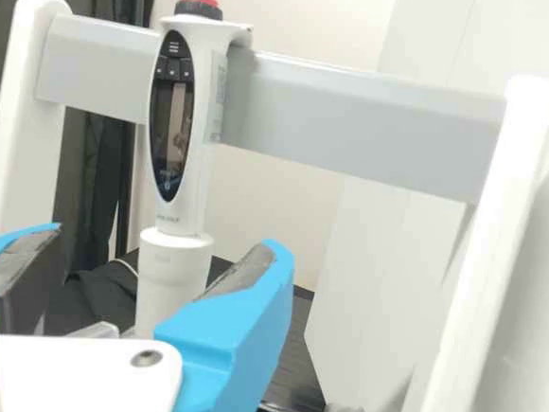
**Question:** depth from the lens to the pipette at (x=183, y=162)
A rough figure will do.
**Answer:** 19 cm

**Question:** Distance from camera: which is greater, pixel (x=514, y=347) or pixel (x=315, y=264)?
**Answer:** pixel (x=315, y=264)

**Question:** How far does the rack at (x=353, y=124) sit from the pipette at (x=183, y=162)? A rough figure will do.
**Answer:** 8 cm

